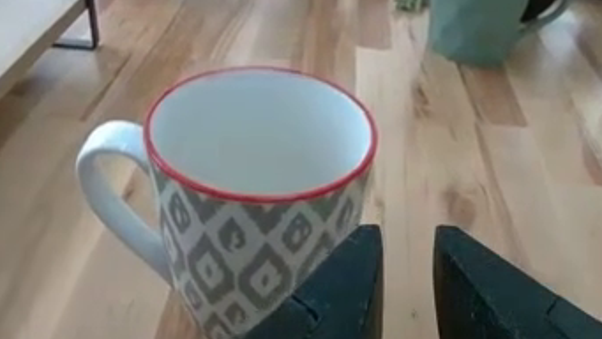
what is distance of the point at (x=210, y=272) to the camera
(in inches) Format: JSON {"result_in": 8.2}
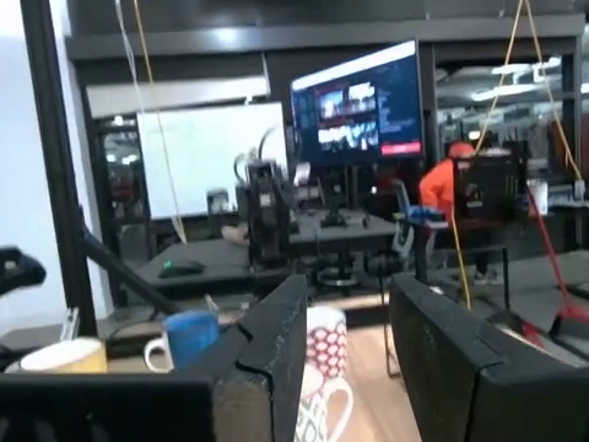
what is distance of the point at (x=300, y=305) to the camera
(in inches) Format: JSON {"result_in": 3.3}
